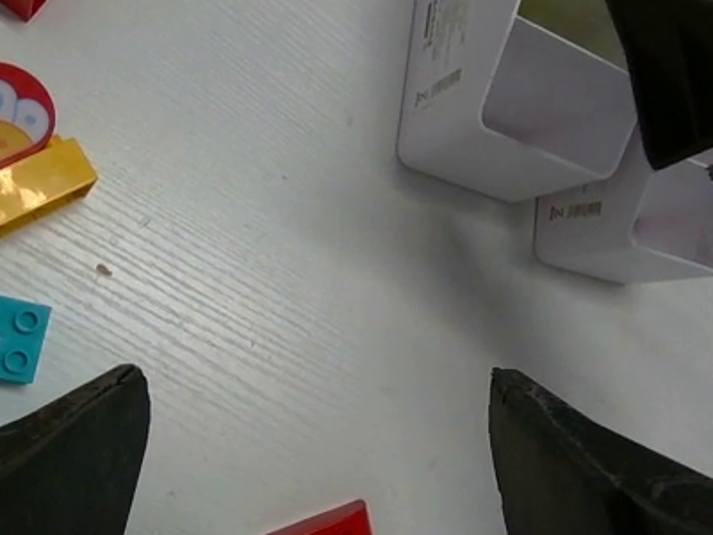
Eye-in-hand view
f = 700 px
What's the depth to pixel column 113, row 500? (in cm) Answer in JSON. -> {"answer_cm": 12.4}
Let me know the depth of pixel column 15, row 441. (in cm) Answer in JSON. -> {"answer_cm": 9.7}
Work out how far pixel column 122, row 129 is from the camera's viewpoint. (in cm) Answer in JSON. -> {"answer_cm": 32.1}
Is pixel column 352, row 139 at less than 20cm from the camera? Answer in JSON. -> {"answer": false}
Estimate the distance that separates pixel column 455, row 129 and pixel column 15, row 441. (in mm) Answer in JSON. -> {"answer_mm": 283}
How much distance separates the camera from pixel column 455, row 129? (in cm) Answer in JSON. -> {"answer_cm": 34.7}
